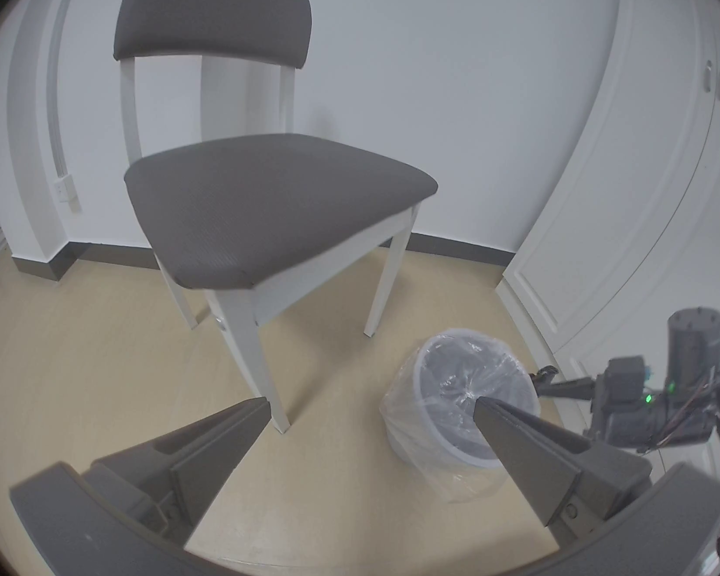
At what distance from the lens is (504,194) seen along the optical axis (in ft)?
2.677

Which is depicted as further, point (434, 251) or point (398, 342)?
point (434, 251)

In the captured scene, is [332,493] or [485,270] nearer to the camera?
[332,493]

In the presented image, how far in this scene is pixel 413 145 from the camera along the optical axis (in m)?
0.693

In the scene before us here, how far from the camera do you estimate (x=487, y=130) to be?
2.098 ft

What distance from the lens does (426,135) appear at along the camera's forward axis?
66.9 centimetres

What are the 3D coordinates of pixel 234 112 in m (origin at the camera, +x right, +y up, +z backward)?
(-0.368, 0.505, -0.504)

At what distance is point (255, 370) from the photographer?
20.4cm

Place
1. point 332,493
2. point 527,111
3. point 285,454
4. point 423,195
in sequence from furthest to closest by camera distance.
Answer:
point 527,111, point 285,454, point 332,493, point 423,195

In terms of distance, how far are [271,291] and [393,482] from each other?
455 millimetres

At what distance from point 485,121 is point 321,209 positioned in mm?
837

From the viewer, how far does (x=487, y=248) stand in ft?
3.332

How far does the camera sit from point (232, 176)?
0.193 meters

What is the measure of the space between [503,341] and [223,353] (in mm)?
873

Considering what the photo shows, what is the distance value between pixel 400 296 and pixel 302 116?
0.688 meters

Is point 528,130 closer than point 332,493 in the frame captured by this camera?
No

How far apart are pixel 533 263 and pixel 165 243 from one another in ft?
3.133

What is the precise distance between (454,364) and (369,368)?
22.2cm

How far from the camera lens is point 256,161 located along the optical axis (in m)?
0.238

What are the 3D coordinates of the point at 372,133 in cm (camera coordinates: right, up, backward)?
(3.6, 51.6, -66.4)

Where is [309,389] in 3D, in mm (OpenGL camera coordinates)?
(-117, -232, -488)

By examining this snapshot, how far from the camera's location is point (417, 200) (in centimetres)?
28.1

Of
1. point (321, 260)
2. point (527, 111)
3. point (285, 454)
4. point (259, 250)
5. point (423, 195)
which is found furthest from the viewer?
point (527, 111)
